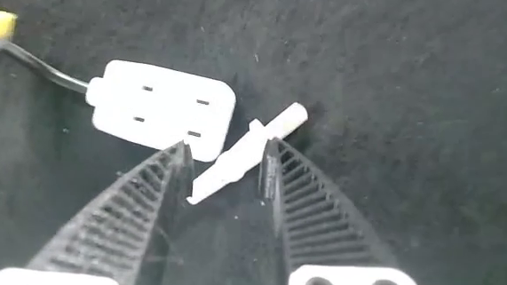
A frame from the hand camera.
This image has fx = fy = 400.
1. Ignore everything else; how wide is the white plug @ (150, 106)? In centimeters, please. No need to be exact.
3 cm.
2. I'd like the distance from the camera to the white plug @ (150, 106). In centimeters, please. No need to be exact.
15 cm.
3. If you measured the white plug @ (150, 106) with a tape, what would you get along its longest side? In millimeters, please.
56 mm.
